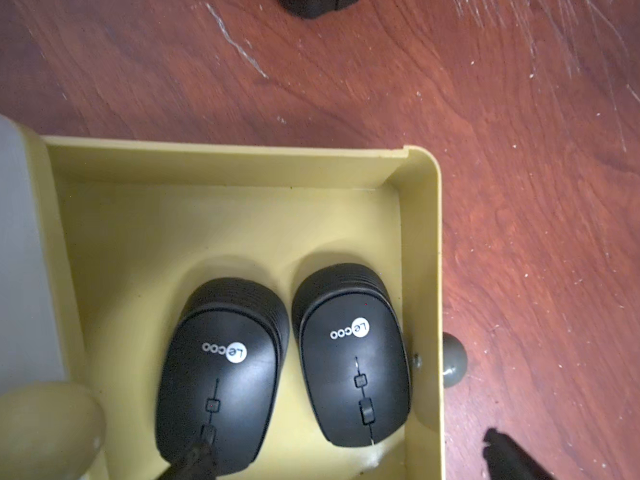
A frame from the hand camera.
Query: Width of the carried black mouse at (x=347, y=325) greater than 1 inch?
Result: yes
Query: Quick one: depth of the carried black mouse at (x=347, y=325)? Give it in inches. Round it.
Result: about 7 inches
